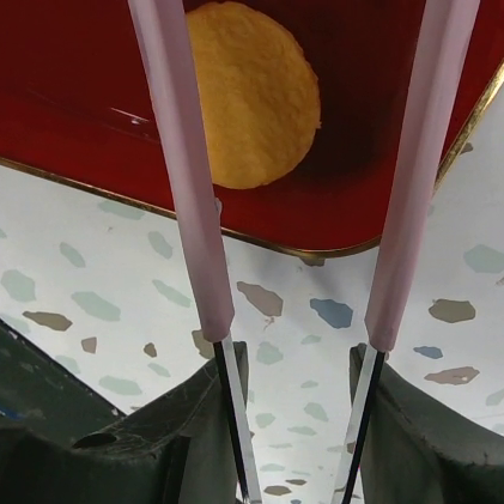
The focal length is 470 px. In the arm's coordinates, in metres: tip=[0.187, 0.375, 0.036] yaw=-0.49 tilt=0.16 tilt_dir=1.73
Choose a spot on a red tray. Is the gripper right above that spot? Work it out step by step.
Red tray: at (34, 84)
Where the gripper would land: (306, 295)
Gap right in the image ~ -0.072 m
Gap up in the image ~ 0.073 m
Image right, in the arm's axes = (cos(yaw), sin(yaw)) = (cos(-0.49), sin(-0.49)) = (0.882, -0.471)
Image up, in the arm's axes = (-sin(yaw), cos(yaw)) = (0.471, 0.882)
Move = gap right * image right + gap up * image up = -0.072 * (0.882, -0.471) + 0.073 * (0.471, 0.882) = (-0.029, 0.098) m
Goal = tip + move = (0.187, 0.375) + (-0.029, 0.098) = (0.158, 0.473) m
Length of the move = sqrt((-0.029)**2 + 0.098**2) = 0.102 m
Lined up (within 0.02 m)? 0.102 >= 0.02, so no
